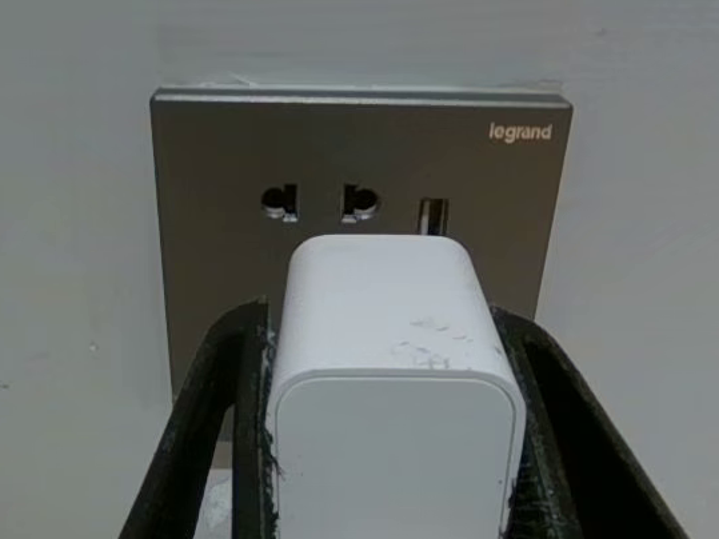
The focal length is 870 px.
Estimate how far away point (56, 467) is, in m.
0.213
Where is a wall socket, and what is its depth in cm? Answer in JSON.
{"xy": [223, 239], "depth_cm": 17.8}
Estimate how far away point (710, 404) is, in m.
0.208
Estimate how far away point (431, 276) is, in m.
0.099
